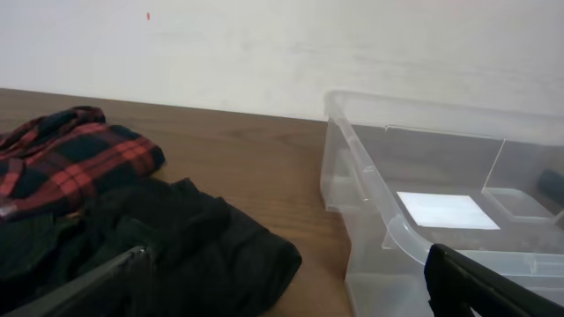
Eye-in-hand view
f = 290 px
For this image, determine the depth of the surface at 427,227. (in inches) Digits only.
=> 14.7
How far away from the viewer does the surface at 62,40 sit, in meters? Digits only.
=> 0.514
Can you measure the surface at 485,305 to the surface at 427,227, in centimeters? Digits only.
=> 34.7
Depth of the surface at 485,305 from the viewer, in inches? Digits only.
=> 2.5
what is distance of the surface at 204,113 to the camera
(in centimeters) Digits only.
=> 58.2
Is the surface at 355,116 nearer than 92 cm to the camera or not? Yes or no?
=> yes
